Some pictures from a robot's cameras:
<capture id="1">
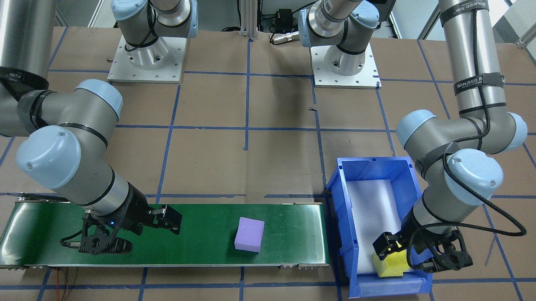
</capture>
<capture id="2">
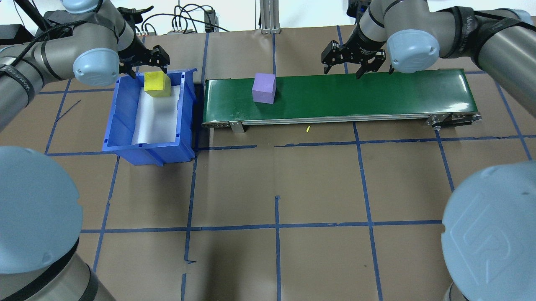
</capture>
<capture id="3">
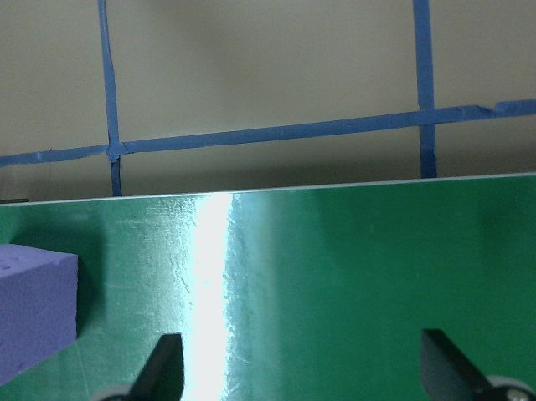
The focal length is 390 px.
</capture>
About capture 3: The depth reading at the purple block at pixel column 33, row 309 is 234 millimetres.
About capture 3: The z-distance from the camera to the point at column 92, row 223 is 255 millimetres.
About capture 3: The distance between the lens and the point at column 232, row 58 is 295 millimetres.
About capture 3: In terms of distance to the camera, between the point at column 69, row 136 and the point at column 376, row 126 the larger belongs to the point at column 69, row 136.
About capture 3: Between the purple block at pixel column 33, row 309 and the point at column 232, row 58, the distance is 218 millimetres.
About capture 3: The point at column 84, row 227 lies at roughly 257 millimetres from the camera.
